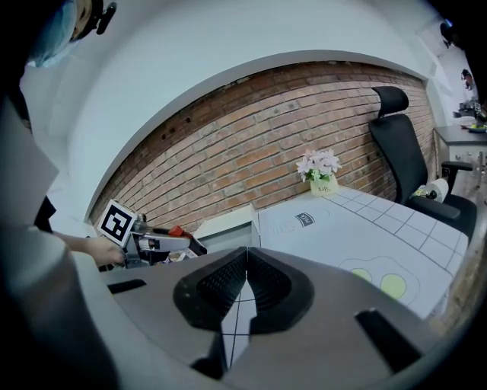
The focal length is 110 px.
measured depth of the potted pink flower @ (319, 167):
382mm
